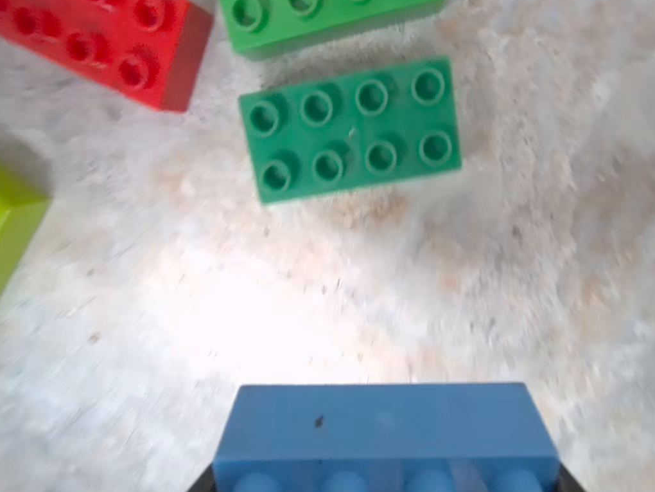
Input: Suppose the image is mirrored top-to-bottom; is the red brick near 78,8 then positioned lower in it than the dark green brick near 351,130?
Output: yes
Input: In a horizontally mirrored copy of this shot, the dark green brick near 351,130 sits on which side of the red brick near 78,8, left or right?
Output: left
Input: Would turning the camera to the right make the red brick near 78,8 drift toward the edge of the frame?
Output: yes
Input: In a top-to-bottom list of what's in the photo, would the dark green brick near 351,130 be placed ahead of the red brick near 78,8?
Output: no
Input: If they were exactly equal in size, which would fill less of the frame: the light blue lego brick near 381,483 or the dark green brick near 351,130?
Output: the dark green brick
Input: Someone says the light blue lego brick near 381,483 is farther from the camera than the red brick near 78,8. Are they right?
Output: no
